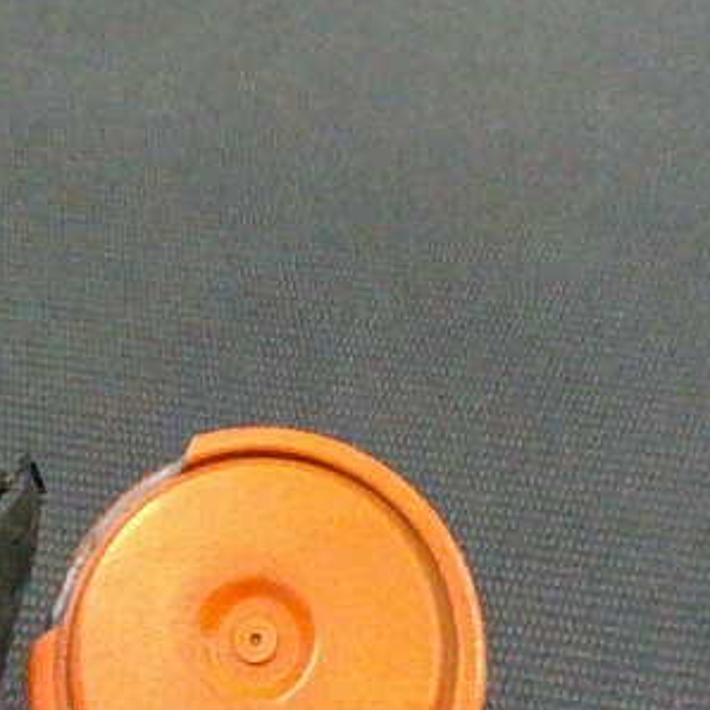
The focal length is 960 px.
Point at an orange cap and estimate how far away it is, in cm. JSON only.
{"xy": [260, 656], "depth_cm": 9.2}
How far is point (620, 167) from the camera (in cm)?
23.8
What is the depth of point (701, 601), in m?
0.174
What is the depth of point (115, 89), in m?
0.254
